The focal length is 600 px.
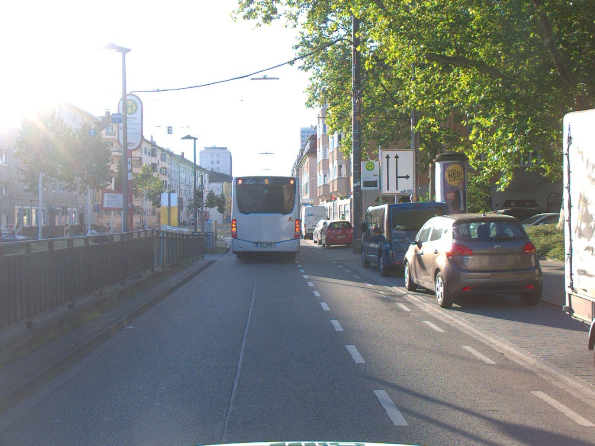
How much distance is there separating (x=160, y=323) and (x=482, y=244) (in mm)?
5545

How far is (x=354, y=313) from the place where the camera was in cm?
1014

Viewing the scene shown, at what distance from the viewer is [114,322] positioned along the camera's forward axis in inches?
329

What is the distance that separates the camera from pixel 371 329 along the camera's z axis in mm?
8749

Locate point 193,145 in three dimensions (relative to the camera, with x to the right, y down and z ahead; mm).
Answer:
(-3991, -2830, 23017)

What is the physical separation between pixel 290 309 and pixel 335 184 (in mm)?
47986

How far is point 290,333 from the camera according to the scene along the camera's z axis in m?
8.33

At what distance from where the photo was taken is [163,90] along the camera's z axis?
2753cm

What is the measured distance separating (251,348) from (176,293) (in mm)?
5928

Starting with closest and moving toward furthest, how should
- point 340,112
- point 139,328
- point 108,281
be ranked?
1. point 139,328
2. point 108,281
3. point 340,112

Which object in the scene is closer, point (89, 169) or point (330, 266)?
point (330, 266)

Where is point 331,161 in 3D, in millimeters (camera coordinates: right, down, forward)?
(3474, -5992, 60855)

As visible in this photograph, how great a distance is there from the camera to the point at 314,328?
28.4 ft

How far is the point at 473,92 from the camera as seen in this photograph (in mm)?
20908

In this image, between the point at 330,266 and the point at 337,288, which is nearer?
the point at 337,288

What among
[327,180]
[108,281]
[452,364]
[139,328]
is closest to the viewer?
[452,364]

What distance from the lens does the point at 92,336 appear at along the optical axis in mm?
7381

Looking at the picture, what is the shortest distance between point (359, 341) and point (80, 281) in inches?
158

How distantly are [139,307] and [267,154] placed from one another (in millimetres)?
53867

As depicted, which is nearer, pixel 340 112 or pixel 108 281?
pixel 108 281

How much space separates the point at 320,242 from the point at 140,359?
3173cm

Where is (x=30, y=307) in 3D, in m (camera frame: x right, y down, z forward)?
(-2.96, 0.89, 6.61)

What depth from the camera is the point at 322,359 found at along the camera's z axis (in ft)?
21.6
